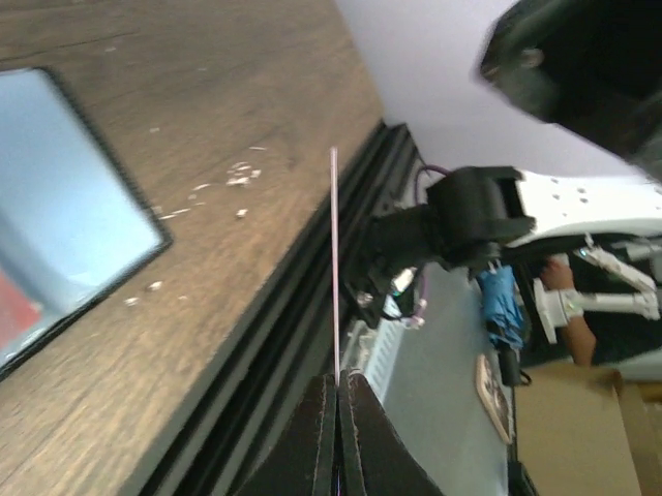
1. Depth estimate for the point at (226, 64), please. Round it.
32 centimeters
2. How far is the point at (603, 429) from where the picture was taken? Round it.
264 centimeters
3. How far off is the point at (296, 90) from whoever took this picture? Round it.
40 centimeters
4. Who's farther from the camera here, the point at (378, 310) or the point at (189, 427)?
The point at (378, 310)
5. Estimate depth: the point at (372, 198). Round it.
48 centimeters
